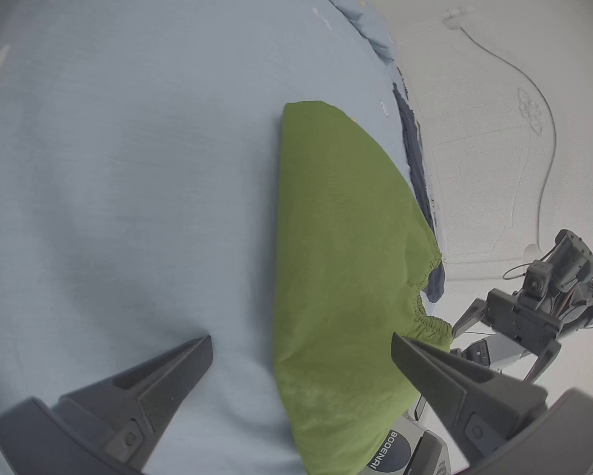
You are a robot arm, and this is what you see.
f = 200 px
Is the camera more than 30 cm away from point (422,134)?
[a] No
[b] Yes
b
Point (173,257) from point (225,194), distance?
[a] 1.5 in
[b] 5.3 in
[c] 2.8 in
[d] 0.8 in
a
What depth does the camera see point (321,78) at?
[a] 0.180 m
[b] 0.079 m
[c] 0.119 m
a
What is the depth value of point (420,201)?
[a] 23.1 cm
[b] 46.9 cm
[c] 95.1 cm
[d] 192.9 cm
b
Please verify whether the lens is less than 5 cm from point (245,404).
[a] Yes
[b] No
b
